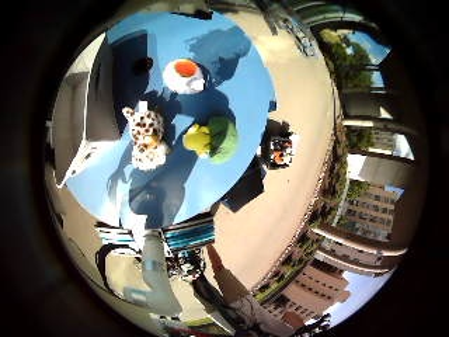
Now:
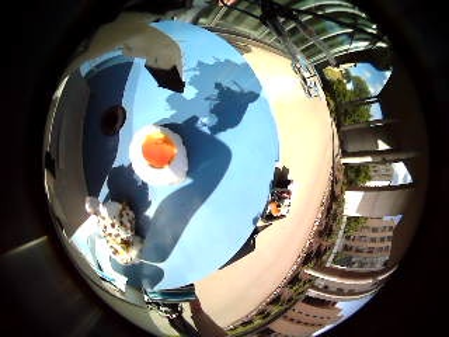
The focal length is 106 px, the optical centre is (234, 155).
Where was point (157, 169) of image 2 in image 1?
[186, 77]
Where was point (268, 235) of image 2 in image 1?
[275, 187]
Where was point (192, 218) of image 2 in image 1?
hidden
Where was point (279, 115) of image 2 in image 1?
[275, 72]
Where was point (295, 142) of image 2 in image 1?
[293, 98]
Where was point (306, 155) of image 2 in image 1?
[306, 111]
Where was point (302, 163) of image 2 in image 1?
[302, 119]
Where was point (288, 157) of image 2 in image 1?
[287, 113]
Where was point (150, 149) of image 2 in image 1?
[180, 67]
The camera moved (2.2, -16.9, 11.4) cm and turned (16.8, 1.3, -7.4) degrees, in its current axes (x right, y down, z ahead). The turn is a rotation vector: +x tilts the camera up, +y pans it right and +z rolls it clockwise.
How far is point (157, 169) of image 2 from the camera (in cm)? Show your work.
Match in image 1: (186, 77)
Lens distortion: too large to triangulate
Estimated depth ≈ 15.4 cm
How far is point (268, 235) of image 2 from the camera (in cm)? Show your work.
Match in image 1: (275, 187)
Lens distortion: too large to triangulate
Estimated depth ≈ 148.1 cm
